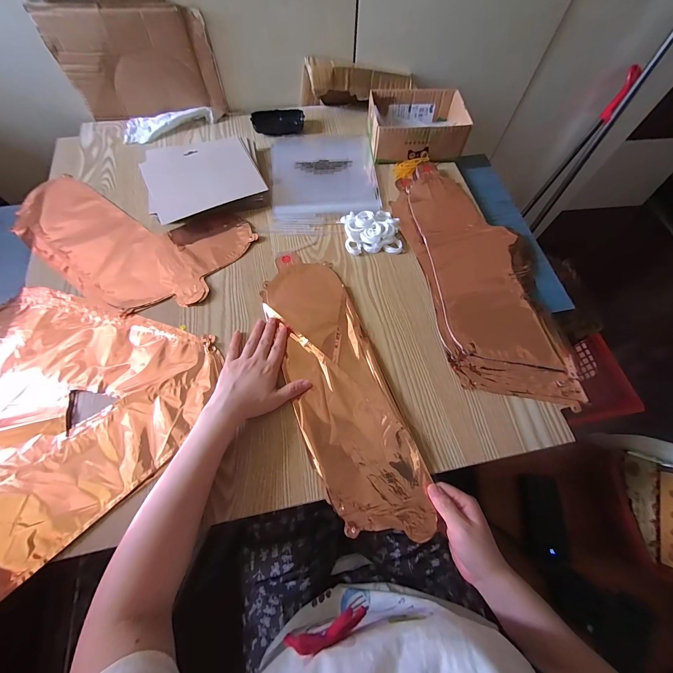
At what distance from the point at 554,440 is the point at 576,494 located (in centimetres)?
49.9

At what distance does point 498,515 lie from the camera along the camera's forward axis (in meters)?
0.659

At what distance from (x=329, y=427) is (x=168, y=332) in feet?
0.919

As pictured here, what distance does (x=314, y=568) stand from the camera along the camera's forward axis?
0.435 metres

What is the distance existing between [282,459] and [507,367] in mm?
344

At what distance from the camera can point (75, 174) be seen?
59.3cm

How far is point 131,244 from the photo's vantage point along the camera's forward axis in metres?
0.524

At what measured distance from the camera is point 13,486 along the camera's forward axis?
366mm

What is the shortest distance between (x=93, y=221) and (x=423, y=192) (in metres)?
0.617

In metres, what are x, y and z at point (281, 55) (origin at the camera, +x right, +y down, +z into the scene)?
(-0.115, -0.589, 0.620)

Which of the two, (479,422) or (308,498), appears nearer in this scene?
(308,498)

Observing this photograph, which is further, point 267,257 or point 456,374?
point 267,257

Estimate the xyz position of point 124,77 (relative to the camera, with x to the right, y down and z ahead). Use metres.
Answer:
(-0.425, -0.521, 0.595)

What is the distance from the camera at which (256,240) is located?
52.7cm

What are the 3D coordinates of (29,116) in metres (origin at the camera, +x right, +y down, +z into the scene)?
(-0.825, -0.590, 0.795)

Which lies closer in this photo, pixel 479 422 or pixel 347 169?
pixel 479 422

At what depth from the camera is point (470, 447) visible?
39.3cm

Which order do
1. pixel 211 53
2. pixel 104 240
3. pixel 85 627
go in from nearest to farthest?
1. pixel 85 627
2. pixel 104 240
3. pixel 211 53

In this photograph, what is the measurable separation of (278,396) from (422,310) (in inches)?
10.18

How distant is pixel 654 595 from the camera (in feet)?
1.967

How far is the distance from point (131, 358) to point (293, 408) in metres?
0.254

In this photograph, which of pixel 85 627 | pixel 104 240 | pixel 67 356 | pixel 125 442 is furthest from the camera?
pixel 104 240

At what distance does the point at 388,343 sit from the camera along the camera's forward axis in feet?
1.481
